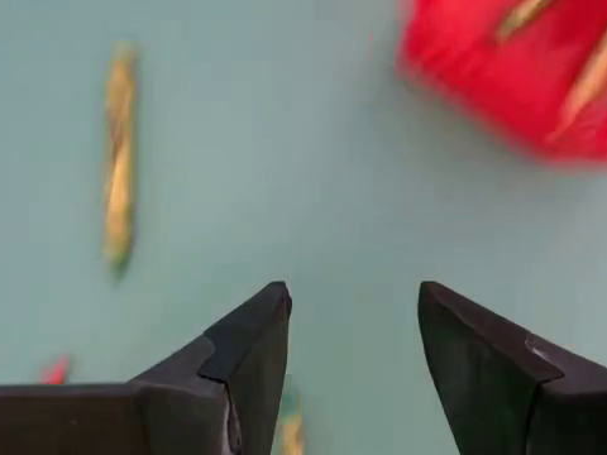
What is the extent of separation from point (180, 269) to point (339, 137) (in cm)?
9.3

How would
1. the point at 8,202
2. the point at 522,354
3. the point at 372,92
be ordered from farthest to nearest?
1. the point at 372,92
2. the point at 8,202
3. the point at 522,354

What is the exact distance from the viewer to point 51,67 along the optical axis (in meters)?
0.171

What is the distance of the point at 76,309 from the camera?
168mm

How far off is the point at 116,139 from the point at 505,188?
0.182 m

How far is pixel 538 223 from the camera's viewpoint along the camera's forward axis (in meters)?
0.205

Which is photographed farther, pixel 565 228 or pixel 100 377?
pixel 565 228

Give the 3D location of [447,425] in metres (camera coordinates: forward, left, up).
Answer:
(0.191, -0.069, -0.094)

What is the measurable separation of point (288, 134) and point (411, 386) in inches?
5.11

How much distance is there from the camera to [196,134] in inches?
7.06

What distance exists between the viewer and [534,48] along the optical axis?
0.660 ft

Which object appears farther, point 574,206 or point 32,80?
point 574,206

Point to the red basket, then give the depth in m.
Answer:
[553,63], 0.200 m

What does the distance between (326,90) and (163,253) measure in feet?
0.339

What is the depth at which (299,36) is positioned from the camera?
0.189 metres

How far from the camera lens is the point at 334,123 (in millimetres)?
190

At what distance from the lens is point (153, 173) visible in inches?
6.91

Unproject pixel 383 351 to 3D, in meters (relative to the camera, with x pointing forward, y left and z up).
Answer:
(0.188, -0.037, -0.058)
